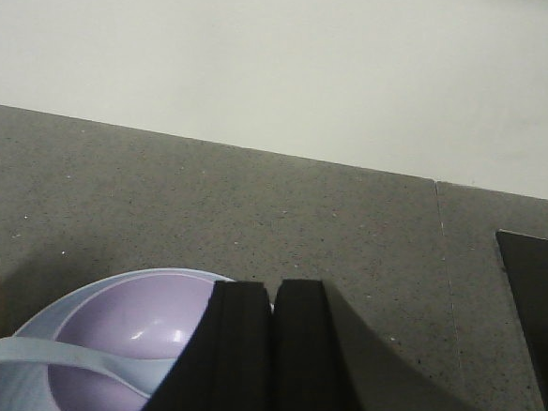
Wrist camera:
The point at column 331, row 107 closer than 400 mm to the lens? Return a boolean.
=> False
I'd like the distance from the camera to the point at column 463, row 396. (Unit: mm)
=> Looks like 367 mm.
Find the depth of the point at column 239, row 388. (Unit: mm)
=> It's 77 mm away.
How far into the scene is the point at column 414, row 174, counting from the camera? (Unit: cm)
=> The camera is 64.3 cm from the point at column 414, row 174.
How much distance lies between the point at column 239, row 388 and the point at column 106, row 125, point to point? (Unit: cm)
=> I get 69.4 cm.
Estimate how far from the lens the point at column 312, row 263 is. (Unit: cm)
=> It's 47.9 cm away.
